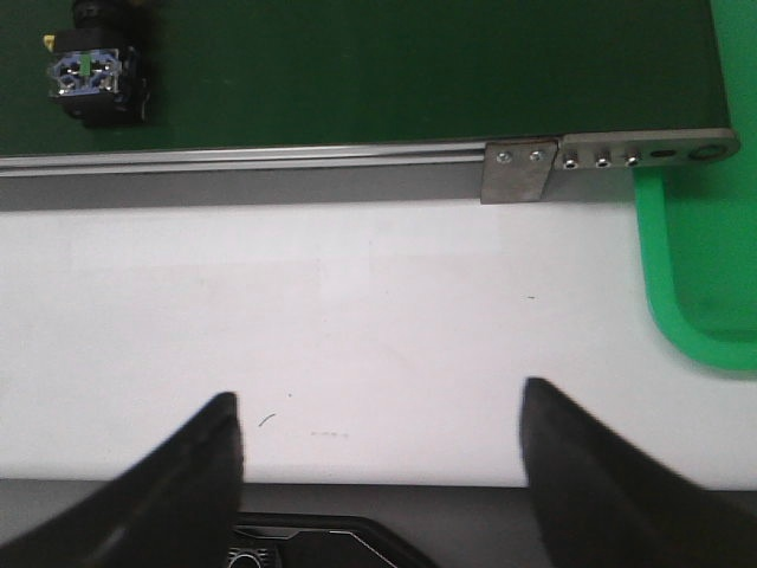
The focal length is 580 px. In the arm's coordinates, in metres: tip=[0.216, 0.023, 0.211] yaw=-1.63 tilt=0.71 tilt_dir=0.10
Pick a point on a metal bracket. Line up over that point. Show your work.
Metal bracket: pixel (516, 166)
Spot straight below the gripper: (438, 458)
Gap right in the picture: about 0.049 m
Gap up in the picture: about 0.134 m
Picture right, in the arm's axes = (cos(yaw), sin(yaw)) = (cos(-1.63), sin(-1.63)) = (-0.059, -0.998)
Picture up, in the arm's axes = (-sin(yaw), cos(yaw)) = (0.998, -0.059)
Move = gap right * picture right + gap up * picture up = 0.049 * (-0.059, -0.998) + 0.134 * (0.998, -0.059) = (0.131, -0.057) m
Target = tip + move = (0.216, 0.023) + (0.131, -0.057) = (0.347, -0.034) m
Distance to move = sqrt(0.131^2 + (-0.057)^2) = 0.143 m
Lined up to begin with (within 0.02 m)? 0.143 >= 0.02, so no
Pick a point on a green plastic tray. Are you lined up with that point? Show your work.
Green plastic tray: pixel (698, 212)
Spot straight below the gripper: (438, 458)
Gap right in the picture: about 0.146 m
Gap up in the picture: about 0.121 m
Picture right, in the arm's axes = (cos(yaw), sin(yaw)) = (cos(-1.63), sin(-1.63)) = (-0.059, -0.998)
Picture up, in the arm's axes = (-sin(yaw), cos(yaw)) = (0.998, -0.059)
Move = gap right * picture right + gap up * picture up = 0.146 * (-0.059, -0.998) + 0.121 * (0.998, -0.059) = (0.112, -0.153) m
Target = tip + move = (0.216, 0.023) + (0.112, -0.153) = (0.328, -0.130) m
Distance to move = sqrt(0.112^2 + (-0.153)^2) = 0.190 m
Lined up (within 0.02 m)? 0.190 >= 0.02, so no
